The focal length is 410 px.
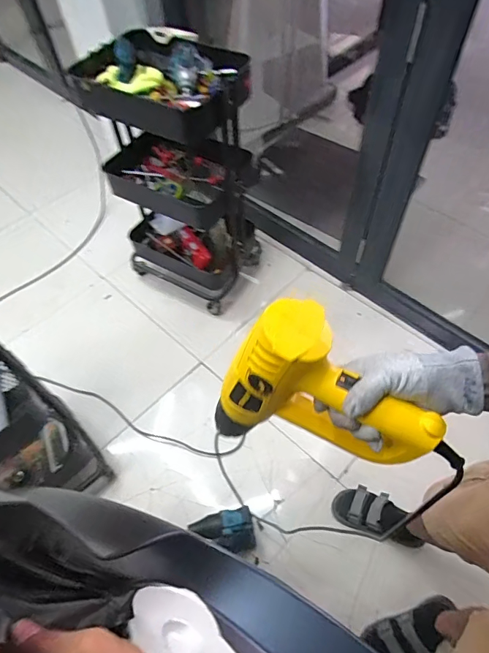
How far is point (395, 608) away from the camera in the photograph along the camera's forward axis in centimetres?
103.9

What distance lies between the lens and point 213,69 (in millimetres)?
1123

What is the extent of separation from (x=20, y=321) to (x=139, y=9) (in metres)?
1.18

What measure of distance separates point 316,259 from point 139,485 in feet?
3.56

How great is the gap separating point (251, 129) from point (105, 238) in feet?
2.92

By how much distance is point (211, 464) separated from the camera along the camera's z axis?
4.130ft

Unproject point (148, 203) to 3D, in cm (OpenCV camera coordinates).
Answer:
(-29.8, -38.0, 128.7)

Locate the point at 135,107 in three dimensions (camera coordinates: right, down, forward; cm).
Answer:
(-27.5, -55.1, 105.4)

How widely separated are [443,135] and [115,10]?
185.0cm

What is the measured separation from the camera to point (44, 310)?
1.63 meters

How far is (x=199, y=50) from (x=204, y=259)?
25.04 inches

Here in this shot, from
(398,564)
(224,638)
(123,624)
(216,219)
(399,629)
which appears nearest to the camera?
(123,624)

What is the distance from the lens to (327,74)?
2.32 meters

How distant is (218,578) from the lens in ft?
1.58

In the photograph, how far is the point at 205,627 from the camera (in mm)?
435

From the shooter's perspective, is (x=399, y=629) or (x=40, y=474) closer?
(x=399, y=629)

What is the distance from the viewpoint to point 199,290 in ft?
5.03

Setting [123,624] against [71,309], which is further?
[71,309]

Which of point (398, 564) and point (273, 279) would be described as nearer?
point (398, 564)

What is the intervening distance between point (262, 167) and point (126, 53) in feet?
3.22

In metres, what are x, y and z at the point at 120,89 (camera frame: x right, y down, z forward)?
(-0.309, -0.591, 1.047)

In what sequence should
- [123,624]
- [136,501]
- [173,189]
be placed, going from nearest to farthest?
[123,624] → [136,501] → [173,189]

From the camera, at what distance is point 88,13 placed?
1475 millimetres
